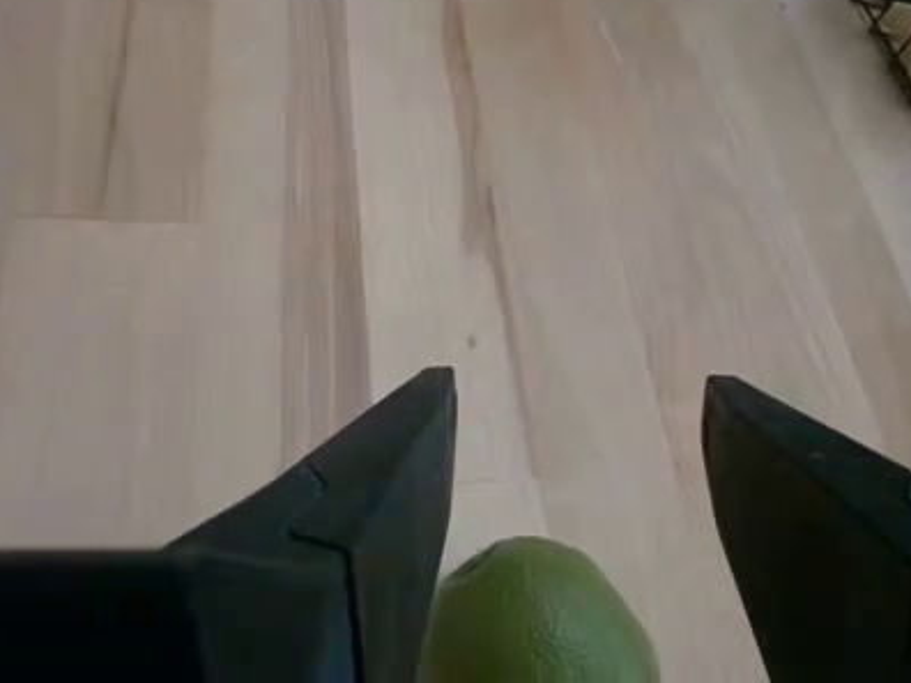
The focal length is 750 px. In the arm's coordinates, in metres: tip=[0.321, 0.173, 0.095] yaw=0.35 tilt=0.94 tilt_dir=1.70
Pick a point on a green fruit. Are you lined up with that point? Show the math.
Green fruit: pixel (537, 624)
Spot straight below the gripper: (439, 548)
Offset right in the picture ≈ 0.013 m
Offset up in the picture ≈ -0.022 m
Picture right, in the arm's axes = (cos(yaw), sin(yaw)) = (cos(0.35), sin(0.35)) = (0.939, 0.343)
Picture up, in the arm's axes = (-sin(yaw), cos(yaw)) = (-0.343, 0.939)
Move = offset right × picture right + offset up × picture up = 0.013 × (0.939, 0.343) + (-0.022) × (-0.343, 0.939) = (0.020, -0.016) m
New position = tip + move = (0.321, 0.173) + (0.020, -0.016) = (0.341, 0.157) m
Distance to move = √(0.020² + (-0.016)²) = 0.026 m
Lined up (within 0.02 m)? 0.026 ≥ 0.02, so no
